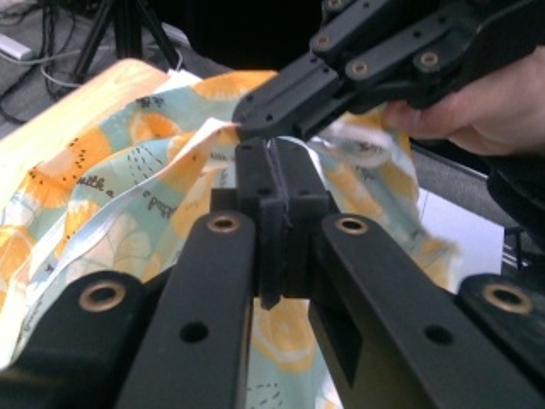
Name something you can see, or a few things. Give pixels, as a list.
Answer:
- fabric (137, 196)

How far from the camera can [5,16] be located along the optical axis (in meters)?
1.458

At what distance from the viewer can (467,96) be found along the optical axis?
0.548ft

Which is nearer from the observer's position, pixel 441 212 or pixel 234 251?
pixel 234 251

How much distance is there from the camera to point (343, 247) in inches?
2.97

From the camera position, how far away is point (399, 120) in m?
0.171

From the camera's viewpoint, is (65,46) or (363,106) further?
(65,46)

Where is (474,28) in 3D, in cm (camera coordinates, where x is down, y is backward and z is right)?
(-6.2, -13.6, 7.1)

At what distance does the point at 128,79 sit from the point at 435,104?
0.484 metres

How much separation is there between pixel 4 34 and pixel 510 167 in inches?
71.01

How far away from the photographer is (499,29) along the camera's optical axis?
0.139m

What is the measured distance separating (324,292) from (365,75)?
0.295ft

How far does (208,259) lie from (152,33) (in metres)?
1.539

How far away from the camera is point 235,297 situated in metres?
0.061

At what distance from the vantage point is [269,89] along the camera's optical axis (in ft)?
0.509

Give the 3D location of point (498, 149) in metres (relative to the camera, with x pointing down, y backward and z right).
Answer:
(-0.031, -0.219, 0.127)

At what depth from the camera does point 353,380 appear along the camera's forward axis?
73 millimetres

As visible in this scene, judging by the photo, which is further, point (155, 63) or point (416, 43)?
point (155, 63)
